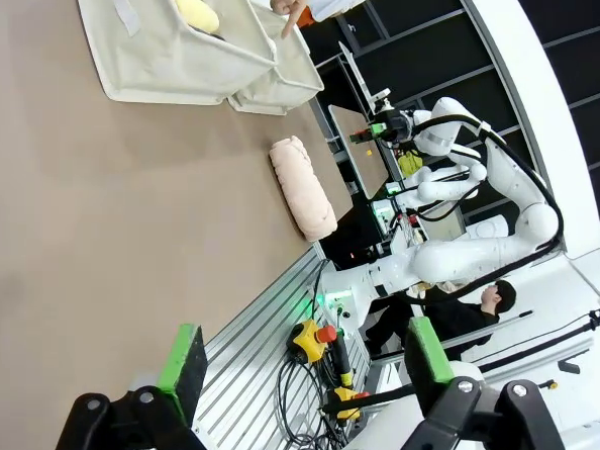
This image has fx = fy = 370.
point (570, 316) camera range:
2.876 m
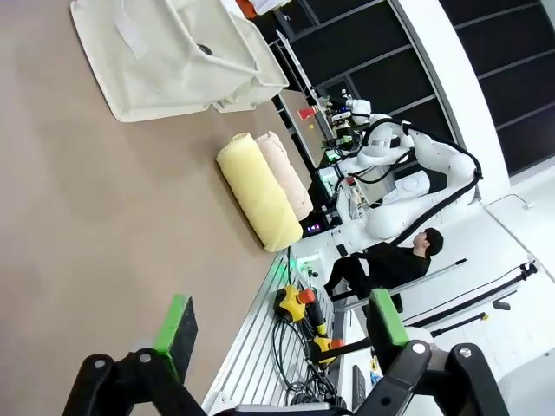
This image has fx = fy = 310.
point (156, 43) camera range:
0.303 m
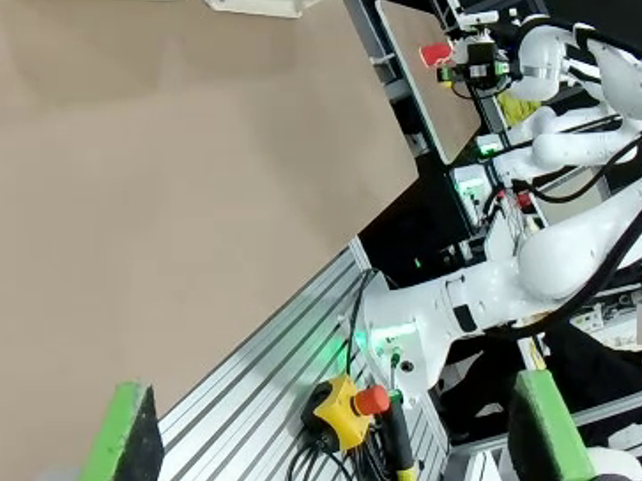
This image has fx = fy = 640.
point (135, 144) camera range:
0.485 m
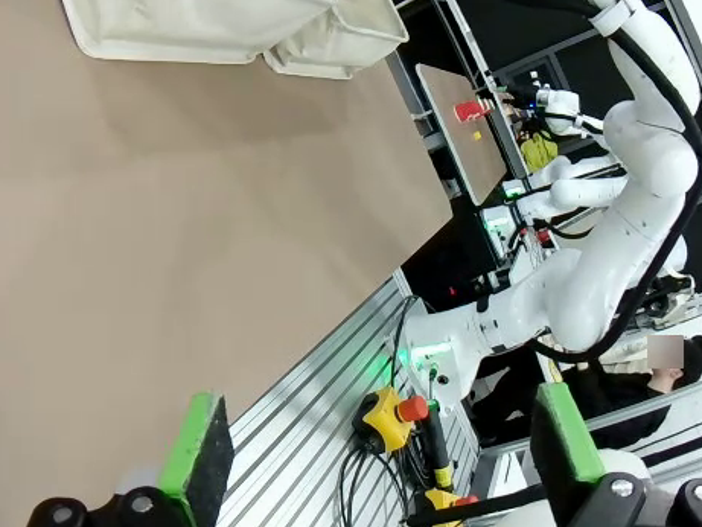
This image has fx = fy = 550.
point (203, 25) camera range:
0.454 m
